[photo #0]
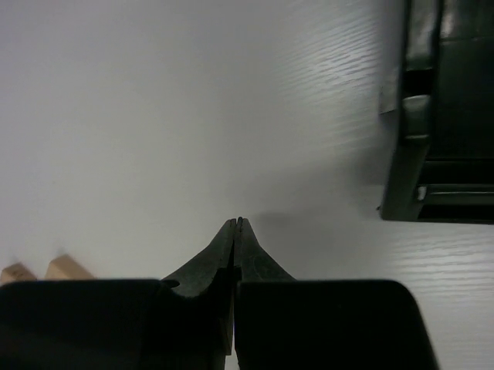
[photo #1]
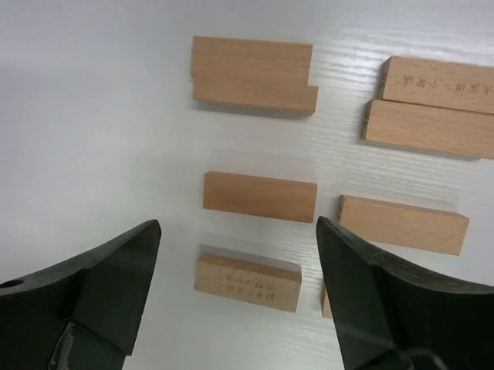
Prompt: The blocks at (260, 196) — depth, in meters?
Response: 0.201

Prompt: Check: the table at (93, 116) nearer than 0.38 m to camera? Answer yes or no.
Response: Yes

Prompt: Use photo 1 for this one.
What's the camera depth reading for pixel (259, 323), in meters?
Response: 0.233

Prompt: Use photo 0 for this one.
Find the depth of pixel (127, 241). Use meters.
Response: 0.228

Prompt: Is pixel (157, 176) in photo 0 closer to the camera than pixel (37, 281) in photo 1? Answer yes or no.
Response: No

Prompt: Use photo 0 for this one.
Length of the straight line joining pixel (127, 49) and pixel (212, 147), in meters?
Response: 0.085

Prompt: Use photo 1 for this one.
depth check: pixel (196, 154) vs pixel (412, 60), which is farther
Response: pixel (196, 154)

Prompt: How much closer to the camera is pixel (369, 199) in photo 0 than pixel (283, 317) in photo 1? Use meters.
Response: 0.061

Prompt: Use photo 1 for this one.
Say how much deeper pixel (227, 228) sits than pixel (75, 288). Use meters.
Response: 0.146

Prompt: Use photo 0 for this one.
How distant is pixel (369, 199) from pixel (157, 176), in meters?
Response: 0.135

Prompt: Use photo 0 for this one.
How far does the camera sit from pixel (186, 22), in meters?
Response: 0.179

